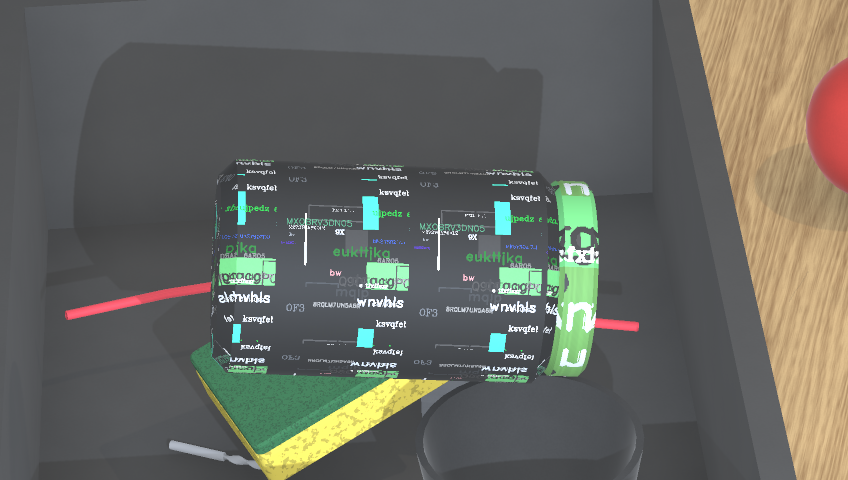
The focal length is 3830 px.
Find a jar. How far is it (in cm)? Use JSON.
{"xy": [401, 272], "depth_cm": 143.4}
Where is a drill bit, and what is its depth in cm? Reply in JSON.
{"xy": [210, 453], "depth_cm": 158.4}
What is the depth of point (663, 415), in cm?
160.1
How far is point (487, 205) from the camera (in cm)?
144.7
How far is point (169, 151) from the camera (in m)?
1.710
